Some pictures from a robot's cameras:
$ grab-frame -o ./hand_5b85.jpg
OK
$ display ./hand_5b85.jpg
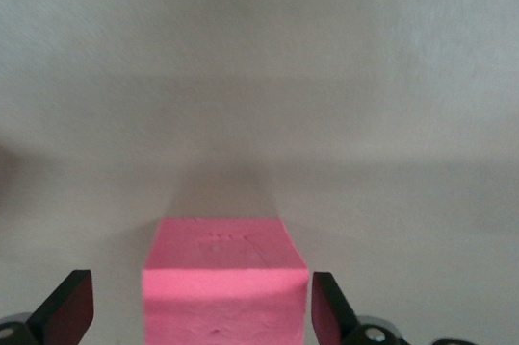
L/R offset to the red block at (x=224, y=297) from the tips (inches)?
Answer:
I'd say 0.4 in right.
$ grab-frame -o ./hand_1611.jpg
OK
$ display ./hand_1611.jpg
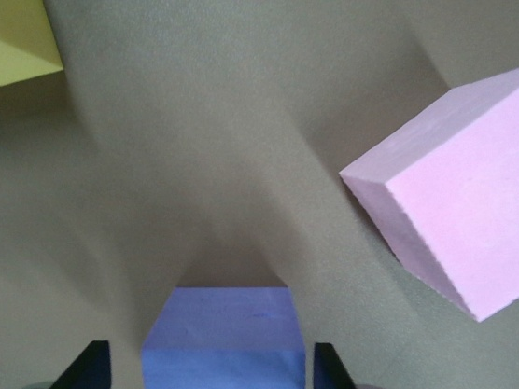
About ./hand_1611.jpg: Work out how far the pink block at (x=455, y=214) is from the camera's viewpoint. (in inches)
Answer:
Maybe 4.5 in.
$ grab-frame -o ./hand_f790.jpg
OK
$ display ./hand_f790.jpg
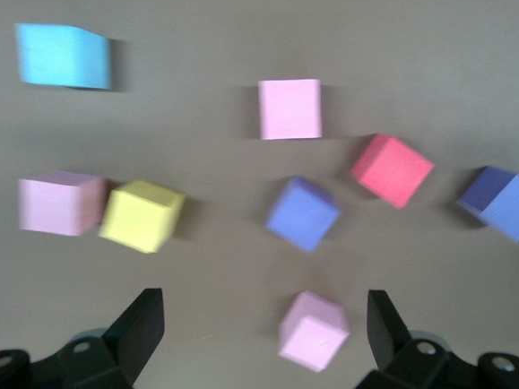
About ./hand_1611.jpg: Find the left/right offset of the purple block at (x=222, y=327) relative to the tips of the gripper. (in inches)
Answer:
My estimate is 0.2 in right.
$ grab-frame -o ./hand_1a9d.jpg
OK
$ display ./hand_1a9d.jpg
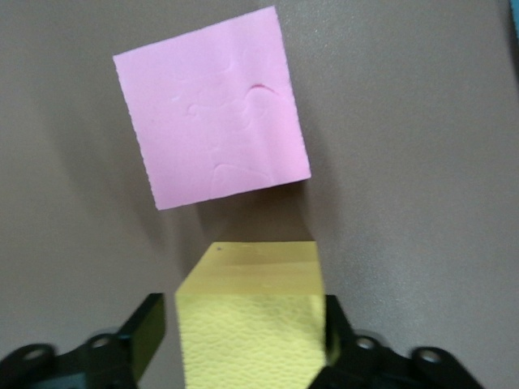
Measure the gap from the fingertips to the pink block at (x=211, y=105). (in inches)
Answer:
roughly 4.3 in
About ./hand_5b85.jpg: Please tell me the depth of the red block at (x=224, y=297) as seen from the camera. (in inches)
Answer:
Approximately 5.3 in.
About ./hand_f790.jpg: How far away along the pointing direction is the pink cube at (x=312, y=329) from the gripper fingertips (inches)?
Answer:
The pink cube at (x=312, y=329) is 9.9 in ahead.
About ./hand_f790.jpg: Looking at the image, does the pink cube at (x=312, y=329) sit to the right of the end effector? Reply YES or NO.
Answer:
YES
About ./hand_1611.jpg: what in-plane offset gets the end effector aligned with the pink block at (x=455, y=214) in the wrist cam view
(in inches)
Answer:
Move 3.2 in right and 2.8 in up.
